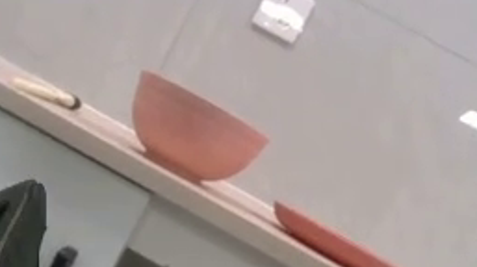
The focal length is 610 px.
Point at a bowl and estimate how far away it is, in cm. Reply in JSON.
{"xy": [201, 143], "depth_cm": 57.4}
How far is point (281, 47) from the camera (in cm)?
109.9
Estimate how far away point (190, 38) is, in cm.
111.4
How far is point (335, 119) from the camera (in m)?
1.099
